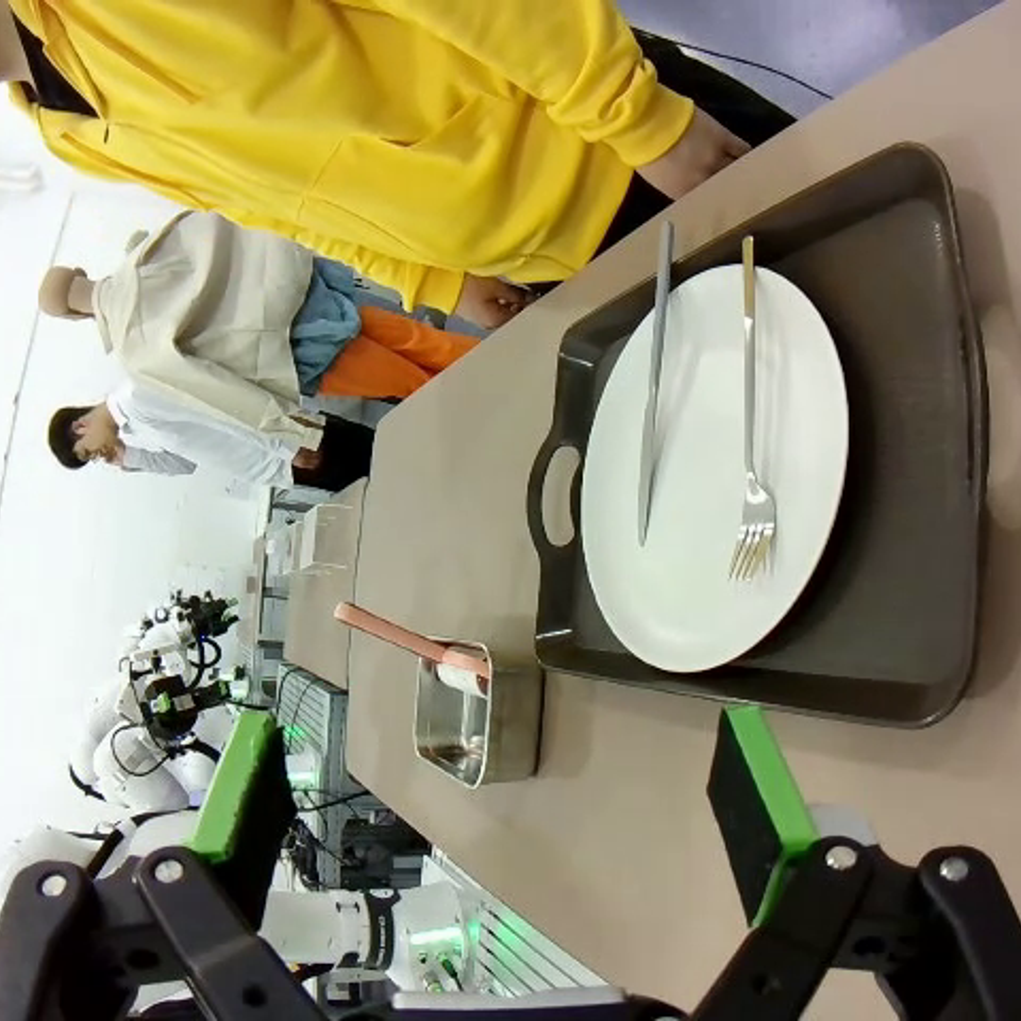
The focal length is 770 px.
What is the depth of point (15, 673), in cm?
392.9
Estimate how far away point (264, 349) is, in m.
1.933
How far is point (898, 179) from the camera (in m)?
0.357
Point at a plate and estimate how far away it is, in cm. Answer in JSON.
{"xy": [668, 596], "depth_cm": 49.7}
